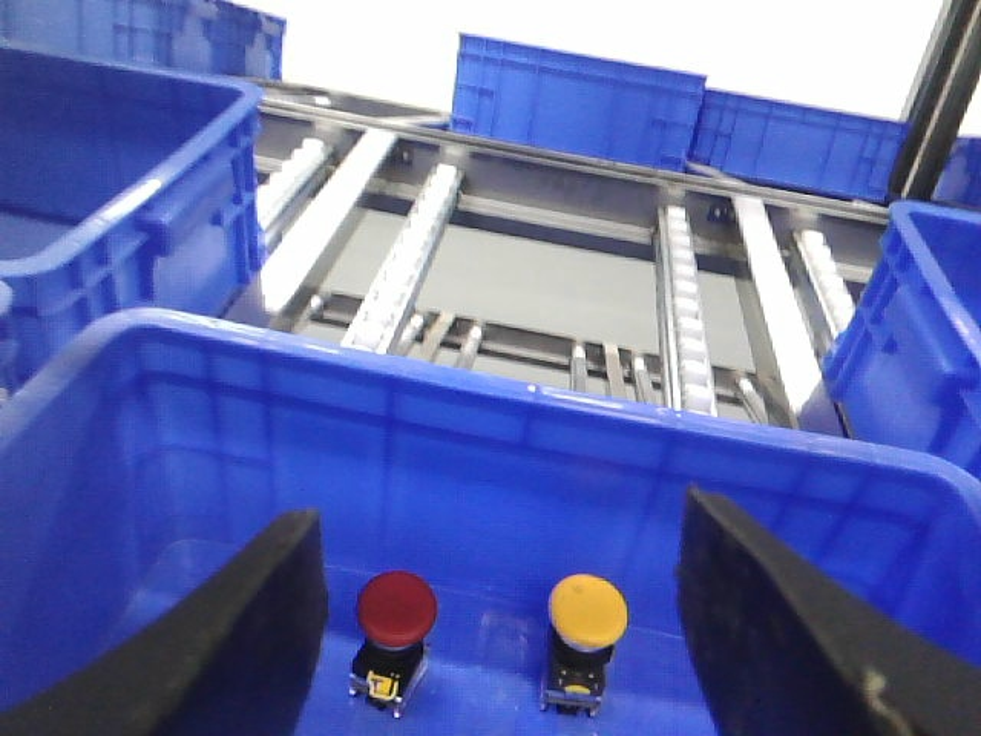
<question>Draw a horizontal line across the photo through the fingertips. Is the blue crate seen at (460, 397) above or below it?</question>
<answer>Above</answer>
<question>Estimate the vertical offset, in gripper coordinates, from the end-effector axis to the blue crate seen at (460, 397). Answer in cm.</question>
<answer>Down 8.0 cm</answer>
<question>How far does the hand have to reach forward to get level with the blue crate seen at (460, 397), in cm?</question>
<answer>Approximately 23.9 cm</answer>
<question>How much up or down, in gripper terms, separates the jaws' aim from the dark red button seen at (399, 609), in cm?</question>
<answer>Down 17.3 cm</answer>
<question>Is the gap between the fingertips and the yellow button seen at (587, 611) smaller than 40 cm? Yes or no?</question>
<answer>Yes</answer>
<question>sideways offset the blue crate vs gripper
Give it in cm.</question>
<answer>Left 1.7 cm</answer>
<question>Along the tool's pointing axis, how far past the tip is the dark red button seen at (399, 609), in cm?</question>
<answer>Approximately 19.8 cm</answer>
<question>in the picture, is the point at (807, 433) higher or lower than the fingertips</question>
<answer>Higher</answer>
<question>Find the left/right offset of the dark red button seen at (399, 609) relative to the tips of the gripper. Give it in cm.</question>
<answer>Left 4.6 cm</answer>
